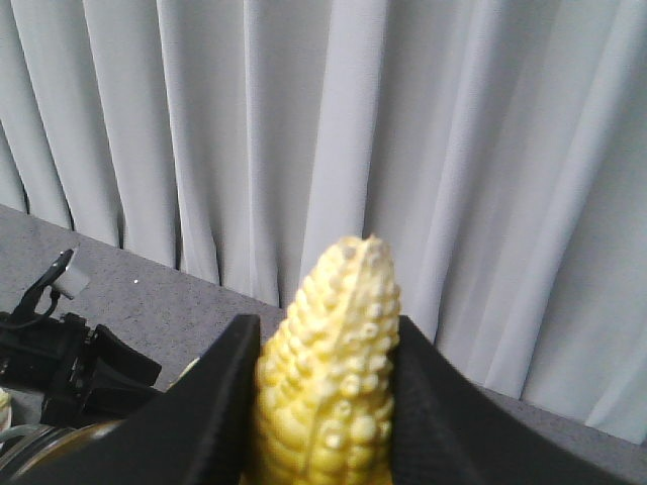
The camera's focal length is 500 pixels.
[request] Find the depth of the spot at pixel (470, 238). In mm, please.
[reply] It's 643 mm away.
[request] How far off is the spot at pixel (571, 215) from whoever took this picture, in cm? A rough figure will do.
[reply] Around 53 cm.
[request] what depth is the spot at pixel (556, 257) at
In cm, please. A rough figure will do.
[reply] Around 56 cm.
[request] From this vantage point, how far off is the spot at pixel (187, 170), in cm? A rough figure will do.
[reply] Close to 74 cm.
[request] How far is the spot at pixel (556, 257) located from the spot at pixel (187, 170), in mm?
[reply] It comes to 509 mm.
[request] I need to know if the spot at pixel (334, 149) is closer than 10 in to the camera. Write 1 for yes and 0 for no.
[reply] 0
